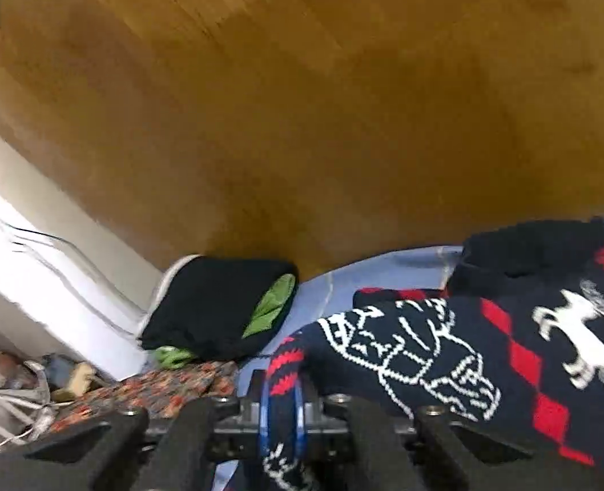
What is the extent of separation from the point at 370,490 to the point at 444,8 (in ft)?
1.006

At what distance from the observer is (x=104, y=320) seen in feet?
2.373

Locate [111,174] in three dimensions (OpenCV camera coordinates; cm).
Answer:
(-23.6, -9.2, 48.5)

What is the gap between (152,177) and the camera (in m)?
0.468

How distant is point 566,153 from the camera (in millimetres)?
293

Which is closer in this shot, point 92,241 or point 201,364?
point 201,364

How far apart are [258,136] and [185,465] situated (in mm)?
357

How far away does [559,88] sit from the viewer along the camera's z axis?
26.3 cm

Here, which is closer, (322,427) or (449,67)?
(322,427)

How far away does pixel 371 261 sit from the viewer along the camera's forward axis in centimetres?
42.5

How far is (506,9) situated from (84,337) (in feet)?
2.584

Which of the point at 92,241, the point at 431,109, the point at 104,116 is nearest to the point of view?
the point at 431,109

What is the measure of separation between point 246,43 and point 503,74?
0.208m

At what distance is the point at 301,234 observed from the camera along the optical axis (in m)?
0.455

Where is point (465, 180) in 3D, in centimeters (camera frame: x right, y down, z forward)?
(14.4, -5.8, 35.0)

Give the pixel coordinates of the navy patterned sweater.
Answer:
[505,357]

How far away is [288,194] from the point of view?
0.427m

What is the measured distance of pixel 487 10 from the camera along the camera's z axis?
0.248 m
